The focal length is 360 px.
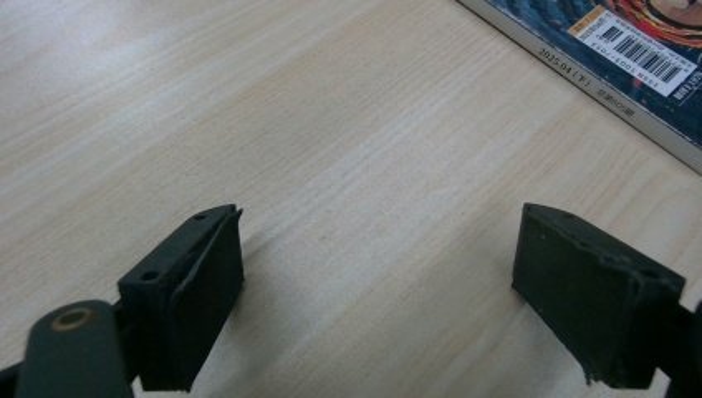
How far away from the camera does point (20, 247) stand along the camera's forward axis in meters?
0.105

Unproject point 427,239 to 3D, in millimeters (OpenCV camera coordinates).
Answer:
(23, 12, 107)

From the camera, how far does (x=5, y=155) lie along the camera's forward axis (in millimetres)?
117

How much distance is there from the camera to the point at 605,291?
0.207 feet

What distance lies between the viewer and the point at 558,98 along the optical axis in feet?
0.418

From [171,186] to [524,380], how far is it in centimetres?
11.6

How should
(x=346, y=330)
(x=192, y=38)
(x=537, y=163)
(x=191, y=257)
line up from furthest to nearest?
(x=192, y=38) > (x=537, y=163) > (x=346, y=330) > (x=191, y=257)

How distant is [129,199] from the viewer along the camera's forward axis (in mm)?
111

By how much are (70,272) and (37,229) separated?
0.019 metres

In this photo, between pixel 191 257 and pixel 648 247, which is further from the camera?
pixel 648 247

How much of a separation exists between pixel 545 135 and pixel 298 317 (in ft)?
0.327

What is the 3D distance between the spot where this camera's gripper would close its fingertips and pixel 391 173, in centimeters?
1.6

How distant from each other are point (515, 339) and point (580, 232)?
0.039 m

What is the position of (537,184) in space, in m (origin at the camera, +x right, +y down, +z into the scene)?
(0.059, -0.005, 0.114)

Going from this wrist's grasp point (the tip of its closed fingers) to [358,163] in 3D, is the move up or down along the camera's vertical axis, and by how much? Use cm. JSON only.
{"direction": "up", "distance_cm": 1.9}

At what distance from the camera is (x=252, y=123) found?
12.3cm

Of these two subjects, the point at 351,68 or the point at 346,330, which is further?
the point at 351,68

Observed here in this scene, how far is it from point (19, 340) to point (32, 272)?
0.019m

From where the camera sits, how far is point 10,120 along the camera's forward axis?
123 millimetres

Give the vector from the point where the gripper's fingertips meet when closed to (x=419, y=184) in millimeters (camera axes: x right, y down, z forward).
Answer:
(12, -12, 0)

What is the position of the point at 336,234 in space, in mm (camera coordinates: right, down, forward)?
(-4, 11, 108)

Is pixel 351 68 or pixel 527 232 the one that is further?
pixel 351 68

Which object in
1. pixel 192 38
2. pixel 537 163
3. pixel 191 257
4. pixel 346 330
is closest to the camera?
pixel 191 257

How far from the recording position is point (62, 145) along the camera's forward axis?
11.9cm

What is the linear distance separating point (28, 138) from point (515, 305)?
0.535 ft

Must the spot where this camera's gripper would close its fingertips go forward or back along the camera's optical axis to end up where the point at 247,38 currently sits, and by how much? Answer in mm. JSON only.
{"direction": "forward", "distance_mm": 24}

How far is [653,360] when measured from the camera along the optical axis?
0.061 metres
